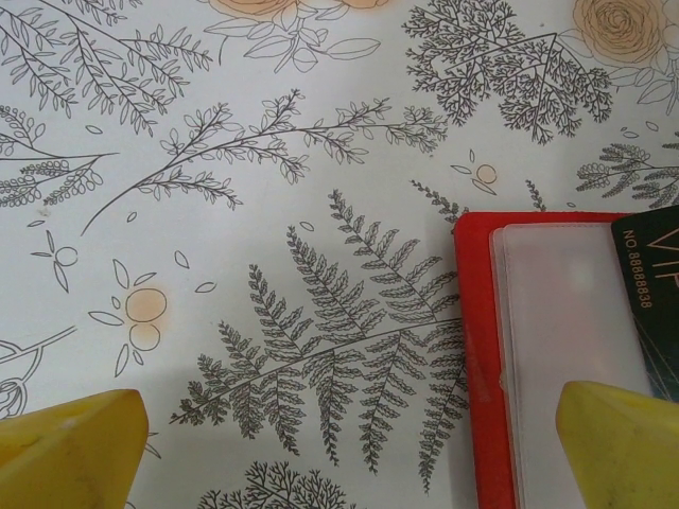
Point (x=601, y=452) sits 79 mm from the camera.
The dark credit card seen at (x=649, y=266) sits 129 mm from the camera.
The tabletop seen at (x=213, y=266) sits 137 mm from the camera.
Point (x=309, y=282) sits 139 mm from the camera.
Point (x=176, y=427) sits 128 mm from the camera.
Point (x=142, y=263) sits 135 mm from the camera.
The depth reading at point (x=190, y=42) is 148 mm.
